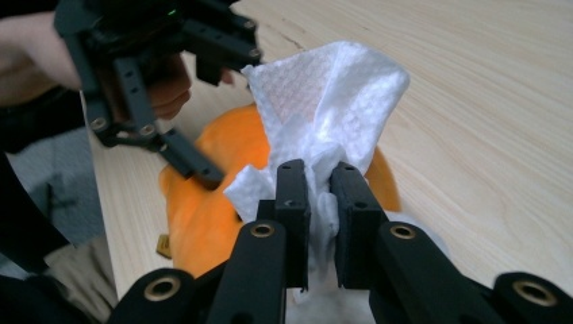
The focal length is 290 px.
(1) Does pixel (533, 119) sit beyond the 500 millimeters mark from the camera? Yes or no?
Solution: No.
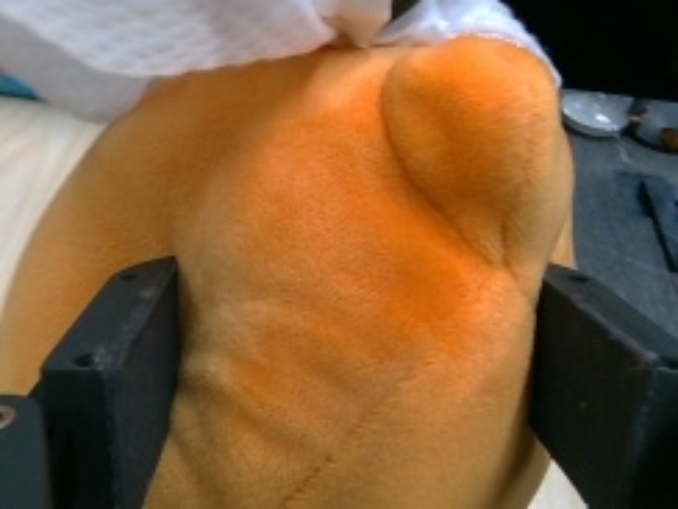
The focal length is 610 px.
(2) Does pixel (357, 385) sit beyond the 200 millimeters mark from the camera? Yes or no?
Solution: No.
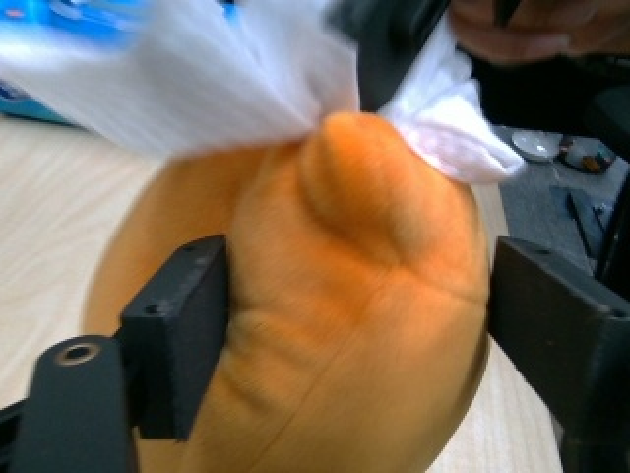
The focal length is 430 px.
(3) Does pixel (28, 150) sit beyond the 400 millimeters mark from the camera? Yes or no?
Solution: No.
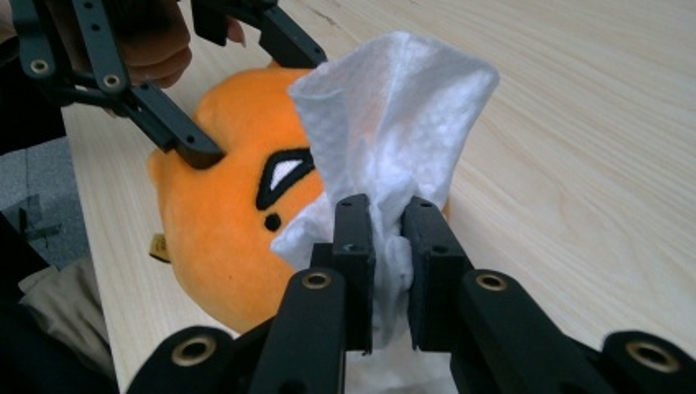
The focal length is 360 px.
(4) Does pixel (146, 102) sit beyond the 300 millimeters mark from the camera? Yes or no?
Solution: No.
